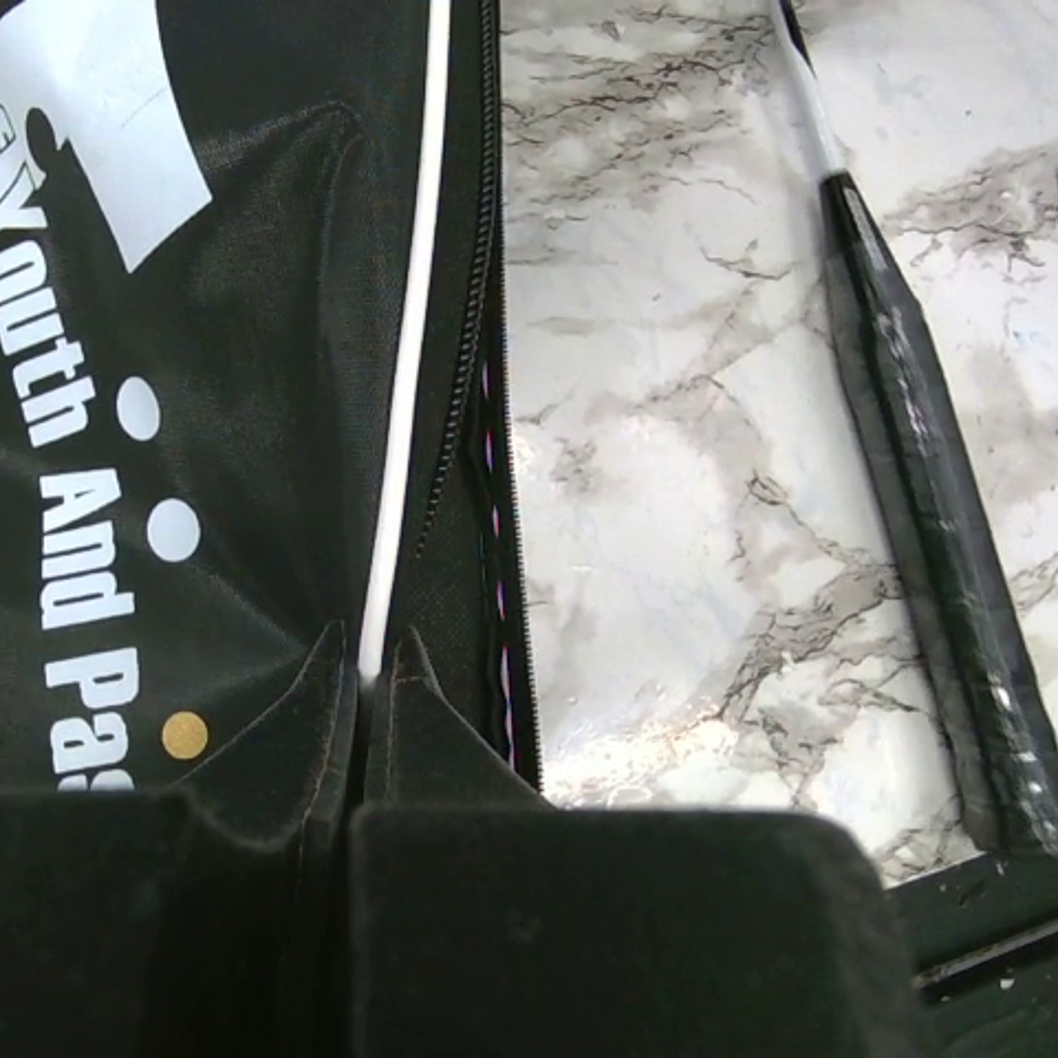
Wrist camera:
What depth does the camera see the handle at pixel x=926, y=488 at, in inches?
9.9 inches
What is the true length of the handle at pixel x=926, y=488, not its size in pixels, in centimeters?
20.6 centimeters
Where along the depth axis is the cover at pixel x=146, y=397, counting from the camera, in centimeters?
16.2 centimeters
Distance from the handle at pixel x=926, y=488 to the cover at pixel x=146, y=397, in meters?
0.220 meters
